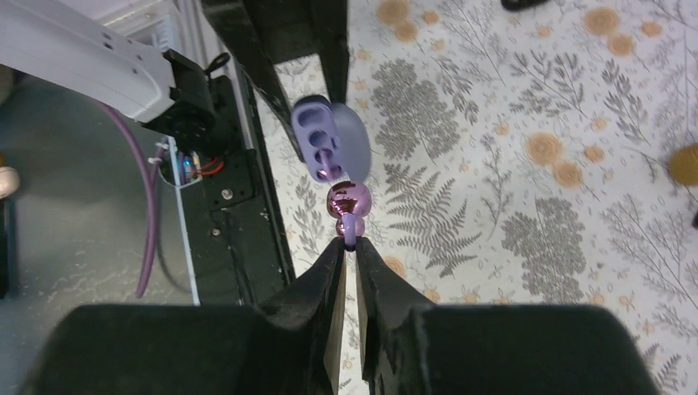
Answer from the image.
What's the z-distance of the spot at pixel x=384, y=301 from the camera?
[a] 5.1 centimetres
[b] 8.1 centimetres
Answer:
b
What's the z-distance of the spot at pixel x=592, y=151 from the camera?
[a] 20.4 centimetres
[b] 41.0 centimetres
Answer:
b
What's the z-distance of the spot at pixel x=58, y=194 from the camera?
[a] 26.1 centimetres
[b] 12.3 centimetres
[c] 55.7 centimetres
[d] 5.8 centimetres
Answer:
c
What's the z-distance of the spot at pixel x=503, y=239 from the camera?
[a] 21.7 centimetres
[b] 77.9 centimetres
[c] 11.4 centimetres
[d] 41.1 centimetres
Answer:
d
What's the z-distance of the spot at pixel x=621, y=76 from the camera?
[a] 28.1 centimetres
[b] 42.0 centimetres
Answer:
b
